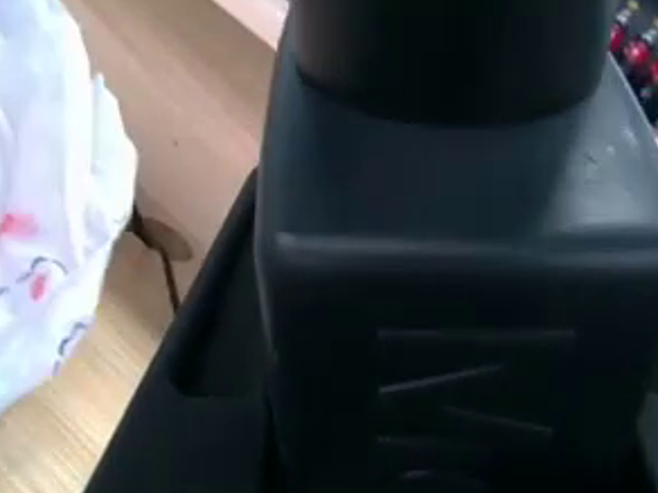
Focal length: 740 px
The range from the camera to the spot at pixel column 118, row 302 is 404 mm.
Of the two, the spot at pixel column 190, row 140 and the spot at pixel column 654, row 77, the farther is the spot at pixel column 654, row 77.
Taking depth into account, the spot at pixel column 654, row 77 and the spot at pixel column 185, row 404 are 1908 mm apart.
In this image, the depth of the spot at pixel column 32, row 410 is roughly 298 mm.
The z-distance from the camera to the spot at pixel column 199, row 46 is 519 mm.
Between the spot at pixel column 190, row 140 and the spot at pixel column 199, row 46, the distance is 67 mm.
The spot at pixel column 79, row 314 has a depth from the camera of 292 mm.
